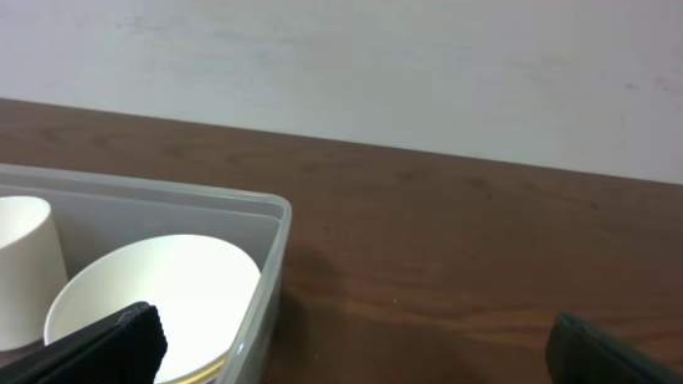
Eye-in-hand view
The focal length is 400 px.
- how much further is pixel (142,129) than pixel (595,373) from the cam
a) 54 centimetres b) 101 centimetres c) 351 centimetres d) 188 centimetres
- a
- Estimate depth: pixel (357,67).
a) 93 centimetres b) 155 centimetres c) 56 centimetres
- c
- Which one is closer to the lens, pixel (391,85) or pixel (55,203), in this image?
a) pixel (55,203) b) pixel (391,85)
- a
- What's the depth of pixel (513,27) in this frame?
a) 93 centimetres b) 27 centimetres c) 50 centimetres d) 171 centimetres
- c
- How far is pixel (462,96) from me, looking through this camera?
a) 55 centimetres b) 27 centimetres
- a
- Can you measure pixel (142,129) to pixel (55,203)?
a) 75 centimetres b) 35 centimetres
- b
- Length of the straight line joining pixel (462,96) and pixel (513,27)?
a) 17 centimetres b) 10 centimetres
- b
